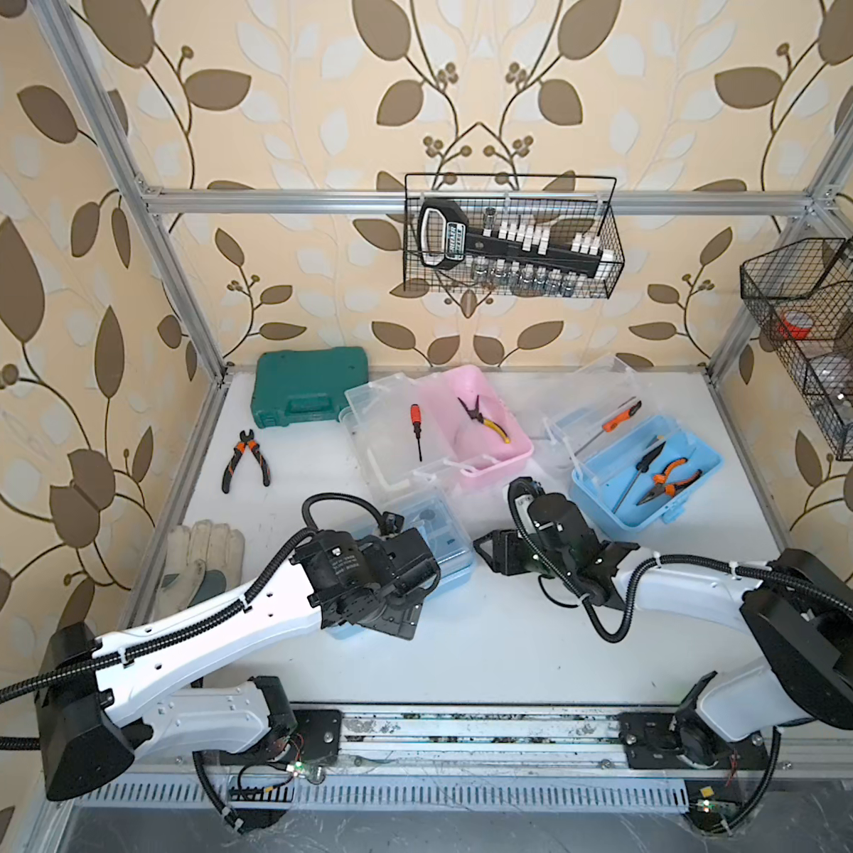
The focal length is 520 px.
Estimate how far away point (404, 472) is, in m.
0.902
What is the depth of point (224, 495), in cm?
101.1
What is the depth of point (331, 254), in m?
1.028
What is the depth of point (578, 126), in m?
0.847
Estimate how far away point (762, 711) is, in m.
0.551
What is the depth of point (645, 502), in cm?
99.2
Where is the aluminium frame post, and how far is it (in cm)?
(126, 161), 87.5 cm
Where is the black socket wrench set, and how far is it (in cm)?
(505, 259), 88.2 cm
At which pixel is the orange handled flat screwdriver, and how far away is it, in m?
(621, 418), 1.004 m
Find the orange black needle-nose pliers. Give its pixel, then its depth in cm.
(659, 484), 101.3 cm
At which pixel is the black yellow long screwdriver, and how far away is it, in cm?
(642, 466), 104.1 cm
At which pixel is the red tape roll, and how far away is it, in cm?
(796, 325), 82.0 cm
